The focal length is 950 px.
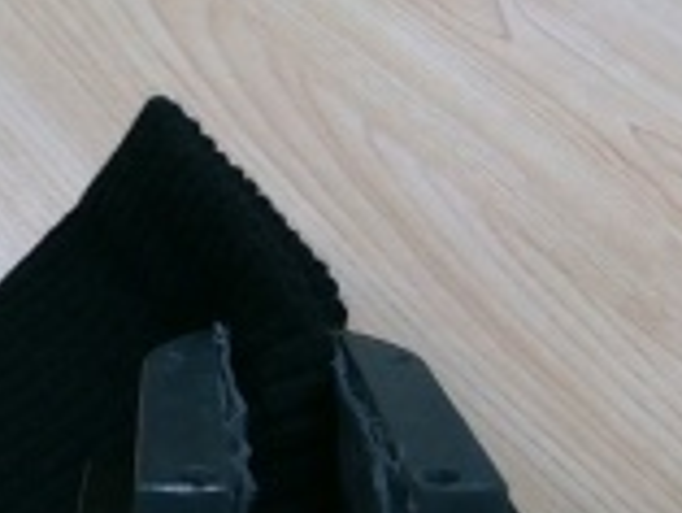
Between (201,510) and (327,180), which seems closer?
(201,510)

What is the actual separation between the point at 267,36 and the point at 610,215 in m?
0.091

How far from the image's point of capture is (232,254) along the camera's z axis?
11.5 cm

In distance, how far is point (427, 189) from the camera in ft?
0.704

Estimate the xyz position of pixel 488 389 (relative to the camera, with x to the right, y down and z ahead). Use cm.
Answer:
(2.8, 2.6, 18.6)

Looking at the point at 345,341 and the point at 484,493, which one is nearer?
the point at 484,493

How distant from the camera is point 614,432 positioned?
184 mm

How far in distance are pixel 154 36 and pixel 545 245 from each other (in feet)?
0.343

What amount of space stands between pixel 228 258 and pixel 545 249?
110 mm

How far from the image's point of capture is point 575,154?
0.748 feet

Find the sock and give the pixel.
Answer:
[145, 306]

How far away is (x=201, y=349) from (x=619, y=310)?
121 mm

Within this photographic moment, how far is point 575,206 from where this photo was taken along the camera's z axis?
0.218m

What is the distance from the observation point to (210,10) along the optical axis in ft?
0.788

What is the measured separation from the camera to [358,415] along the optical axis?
0.291ft

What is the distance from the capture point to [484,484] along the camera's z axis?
76 millimetres

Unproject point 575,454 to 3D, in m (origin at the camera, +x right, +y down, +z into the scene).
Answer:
(0.043, 0.037, 0.180)

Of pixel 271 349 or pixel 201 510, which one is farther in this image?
pixel 271 349
